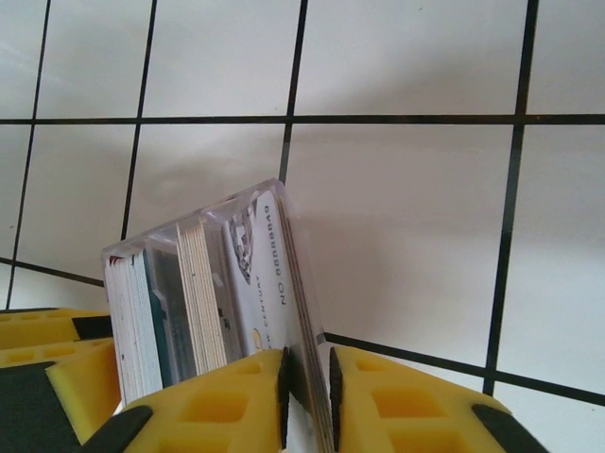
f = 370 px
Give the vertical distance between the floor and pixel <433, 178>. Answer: 0.0 cm
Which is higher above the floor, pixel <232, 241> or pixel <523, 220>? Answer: Pixel <232, 241>
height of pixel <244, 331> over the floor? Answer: 6.7 cm
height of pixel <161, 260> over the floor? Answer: 5.7 cm
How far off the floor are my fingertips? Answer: 7.5 cm
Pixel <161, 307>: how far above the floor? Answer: 5.5 cm
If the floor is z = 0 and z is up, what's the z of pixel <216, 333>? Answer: 6.4 cm
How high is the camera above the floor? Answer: 16.4 cm
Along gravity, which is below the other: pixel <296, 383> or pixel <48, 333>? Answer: Pixel <48, 333>
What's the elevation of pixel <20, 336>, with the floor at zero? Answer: 5.6 cm
